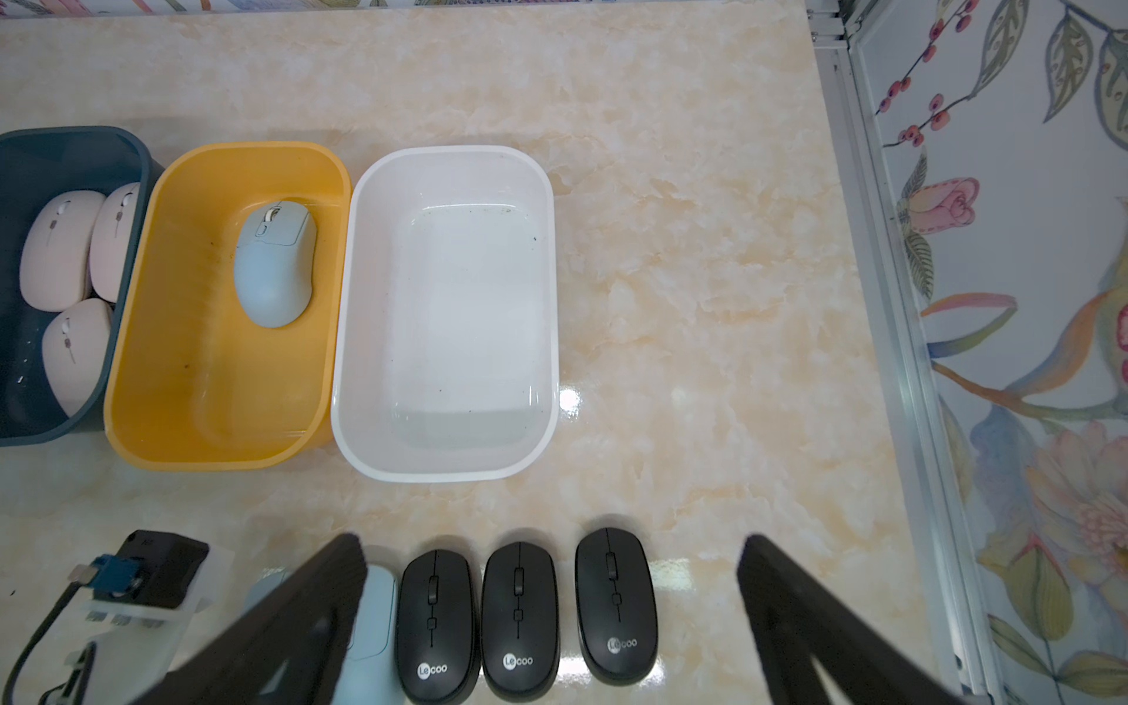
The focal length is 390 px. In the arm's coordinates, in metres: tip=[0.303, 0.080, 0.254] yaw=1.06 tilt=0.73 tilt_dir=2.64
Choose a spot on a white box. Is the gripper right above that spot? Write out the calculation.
White box: at (451, 306)
Spot straight below the gripper: (555, 486)
Gap right in the picture ~ -0.096 m
Gap up in the picture ~ 0.146 m
Picture right, in the arm's axes = (cos(yaw), sin(yaw)) = (cos(1.06), sin(1.06)) = (0.489, 0.872)
Picture up, in the arm's axes = (-sin(yaw), cos(yaw)) = (-0.872, 0.489)
Move = gap right * picture right + gap up * picture up = -0.096 * (0.489, 0.872) + 0.146 * (-0.872, 0.489) = (-0.174, -0.012) m
New position = tip + move = (0.303, 0.080) + (-0.174, -0.012) = (0.129, 0.068) m
Length of the move = sqrt((-0.174)**2 + (-0.012)**2) = 0.174 m
Lined up (within 0.02 m)? 0.174 >= 0.02, so no
